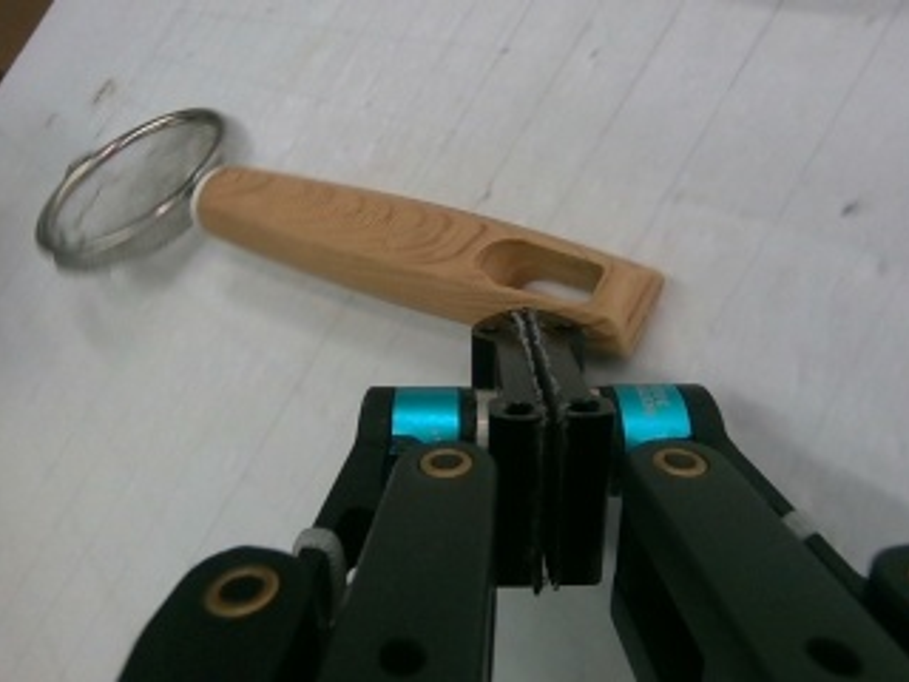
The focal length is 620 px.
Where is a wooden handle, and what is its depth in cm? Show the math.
Position in the image: (444, 262)
Endpoints: (412, 305), (439, 206)
Apparent size = √((439 - 412)² + (305 - 206)²) = 103 px
True size ≈ 2.0 cm
Distance from the camera = focal length · true size / apparent size = 620 · 2.0 / 103 = 12.0 cm
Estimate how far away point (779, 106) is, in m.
0.106
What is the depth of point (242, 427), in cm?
15.1
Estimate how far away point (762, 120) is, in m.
0.107
